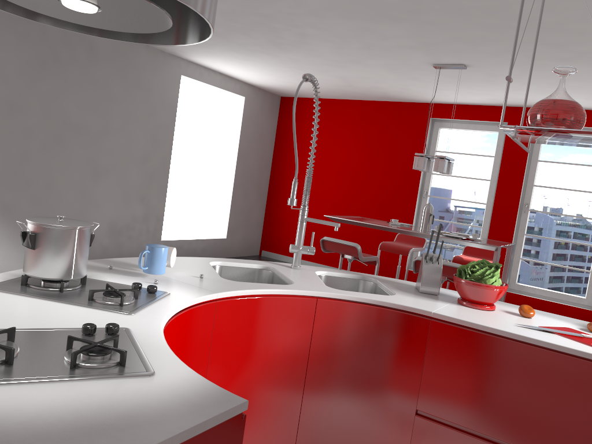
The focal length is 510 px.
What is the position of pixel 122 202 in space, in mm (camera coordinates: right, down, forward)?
(-2017, -232, 5952)

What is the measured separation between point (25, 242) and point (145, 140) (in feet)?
15.8

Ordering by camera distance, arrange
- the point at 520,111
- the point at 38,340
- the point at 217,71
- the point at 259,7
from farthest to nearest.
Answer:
the point at 217,71
the point at 520,111
the point at 259,7
the point at 38,340

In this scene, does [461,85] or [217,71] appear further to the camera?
[217,71]

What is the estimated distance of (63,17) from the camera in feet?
4.54

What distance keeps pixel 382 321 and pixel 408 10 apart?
2.47 metres

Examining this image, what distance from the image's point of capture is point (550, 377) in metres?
1.77

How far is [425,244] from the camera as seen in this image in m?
5.99

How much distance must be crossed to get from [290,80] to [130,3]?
18.9ft

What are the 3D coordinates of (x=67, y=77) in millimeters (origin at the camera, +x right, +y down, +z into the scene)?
(-2285, -1451, 5136)

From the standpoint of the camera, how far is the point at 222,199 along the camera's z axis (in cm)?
772

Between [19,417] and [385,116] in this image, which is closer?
[19,417]

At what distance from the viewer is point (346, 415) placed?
6.95 ft

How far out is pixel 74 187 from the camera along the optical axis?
5403mm

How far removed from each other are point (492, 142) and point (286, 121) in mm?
3167

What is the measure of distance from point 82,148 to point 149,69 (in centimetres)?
127

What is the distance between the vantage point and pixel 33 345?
42.9 inches

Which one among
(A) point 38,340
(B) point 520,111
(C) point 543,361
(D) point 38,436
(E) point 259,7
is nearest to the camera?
(D) point 38,436

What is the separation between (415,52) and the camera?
465 cm

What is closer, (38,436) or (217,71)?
(38,436)

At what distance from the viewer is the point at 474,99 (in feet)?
20.7

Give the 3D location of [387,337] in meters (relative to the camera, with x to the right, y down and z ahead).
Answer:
(0.37, 0.46, 2.07)

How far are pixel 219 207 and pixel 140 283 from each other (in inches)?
241
